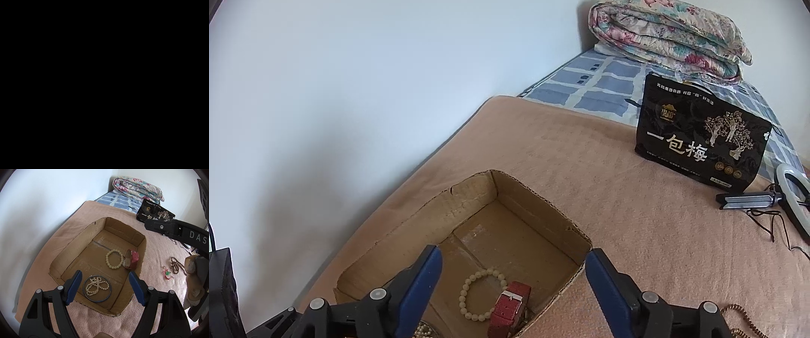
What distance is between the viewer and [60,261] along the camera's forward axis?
0.538ft

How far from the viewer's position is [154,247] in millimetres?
311

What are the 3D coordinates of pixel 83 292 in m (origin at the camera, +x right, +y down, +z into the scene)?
(-0.050, 0.099, 0.168)

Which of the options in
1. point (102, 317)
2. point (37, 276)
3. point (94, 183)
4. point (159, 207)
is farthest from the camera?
point (94, 183)

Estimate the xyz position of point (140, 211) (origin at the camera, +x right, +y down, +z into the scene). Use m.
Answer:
(0.205, -0.222, 0.385)

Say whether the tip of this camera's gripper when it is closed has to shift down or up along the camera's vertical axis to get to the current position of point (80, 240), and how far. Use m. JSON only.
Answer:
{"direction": "up", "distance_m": 0.063}

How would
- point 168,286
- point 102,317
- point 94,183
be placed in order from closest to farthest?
point 102,317 → point 168,286 → point 94,183

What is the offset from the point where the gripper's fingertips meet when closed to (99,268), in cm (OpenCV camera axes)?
(-1.3, 1.4, 8.3)

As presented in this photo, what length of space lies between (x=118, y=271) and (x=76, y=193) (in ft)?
1.37

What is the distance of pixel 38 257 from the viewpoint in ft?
0.65

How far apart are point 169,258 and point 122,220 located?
308 millimetres

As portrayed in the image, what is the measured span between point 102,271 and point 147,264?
165 millimetres

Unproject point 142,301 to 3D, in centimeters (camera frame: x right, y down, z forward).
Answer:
(3.6, 4.8, 5.8)

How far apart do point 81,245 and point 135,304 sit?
22.8cm

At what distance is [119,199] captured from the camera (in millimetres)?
700

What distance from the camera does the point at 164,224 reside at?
0.272 feet

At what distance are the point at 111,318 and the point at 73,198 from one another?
0.50 metres

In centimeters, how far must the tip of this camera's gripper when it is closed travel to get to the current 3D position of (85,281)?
8.0

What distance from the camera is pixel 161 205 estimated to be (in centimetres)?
106.2

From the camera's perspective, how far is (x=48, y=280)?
6.73 inches

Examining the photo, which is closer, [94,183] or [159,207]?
[159,207]

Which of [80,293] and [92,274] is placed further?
[92,274]

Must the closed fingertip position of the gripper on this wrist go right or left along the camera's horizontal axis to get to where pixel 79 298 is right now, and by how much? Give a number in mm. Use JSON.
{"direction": "left", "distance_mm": 49}

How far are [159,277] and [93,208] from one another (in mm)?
474

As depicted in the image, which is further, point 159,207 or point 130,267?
point 159,207

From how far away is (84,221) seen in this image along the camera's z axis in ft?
1.10

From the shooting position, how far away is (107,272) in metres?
0.21
